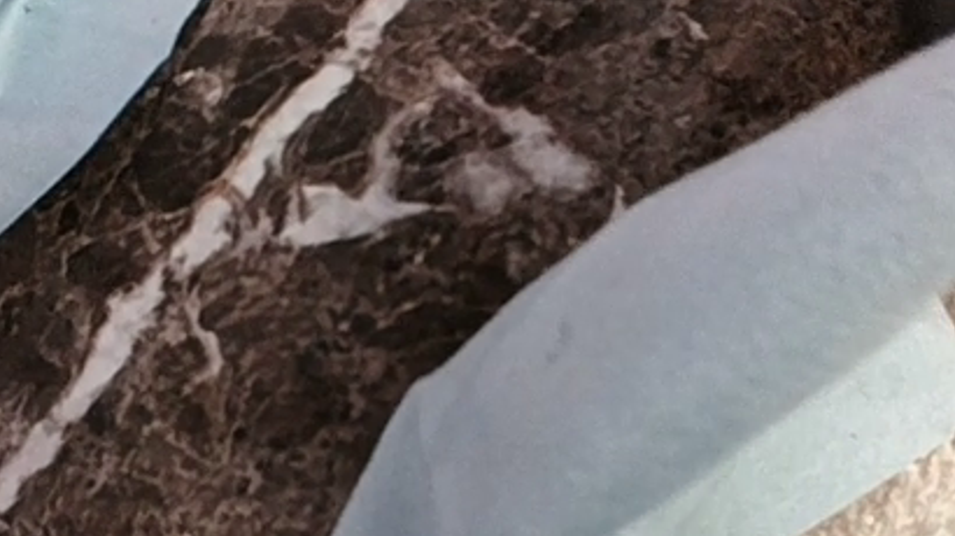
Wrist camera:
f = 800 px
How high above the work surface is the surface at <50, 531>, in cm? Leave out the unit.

0.0

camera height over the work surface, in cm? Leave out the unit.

10.8

